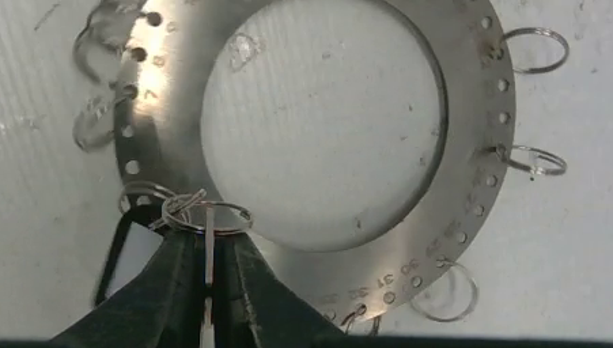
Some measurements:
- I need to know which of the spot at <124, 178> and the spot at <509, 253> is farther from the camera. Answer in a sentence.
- Given the spot at <124, 178> and the spot at <509, 253>, the farther one from the lens is the spot at <509, 253>.
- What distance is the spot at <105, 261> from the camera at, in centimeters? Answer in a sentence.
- The estimated depth of the spot at <105, 261> from the camera is 19.5 cm.
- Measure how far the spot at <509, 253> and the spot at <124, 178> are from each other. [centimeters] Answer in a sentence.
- The distance from the spot at <509, 253> to the spot at <124, 178> is 14.5 cm.
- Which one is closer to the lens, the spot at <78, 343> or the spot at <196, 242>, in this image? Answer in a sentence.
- Of the spot at <78, 343> and the spot at <196, 242>, the one in front from the camera's view is the spot at <78, 343>.
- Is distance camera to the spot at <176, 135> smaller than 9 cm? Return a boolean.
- False
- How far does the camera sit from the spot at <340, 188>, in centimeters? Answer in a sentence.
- From the viewpoint of this photo, the spot at <340, 188> is 21.1 cm away.
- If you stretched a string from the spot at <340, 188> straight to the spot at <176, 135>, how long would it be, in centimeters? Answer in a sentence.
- The Euclidean distance from the spot at <340, 188> to the spot at <176, 135> measures 6.1 cm.
